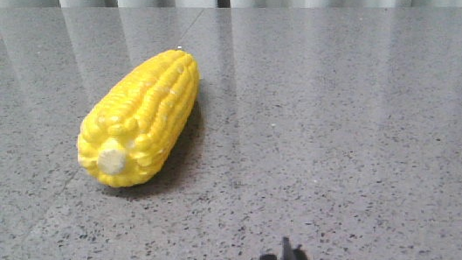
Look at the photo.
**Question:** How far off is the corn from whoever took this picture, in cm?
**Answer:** Approx. 23.4 cm.

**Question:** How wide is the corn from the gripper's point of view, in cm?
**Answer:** Approx. 5.2 cm.

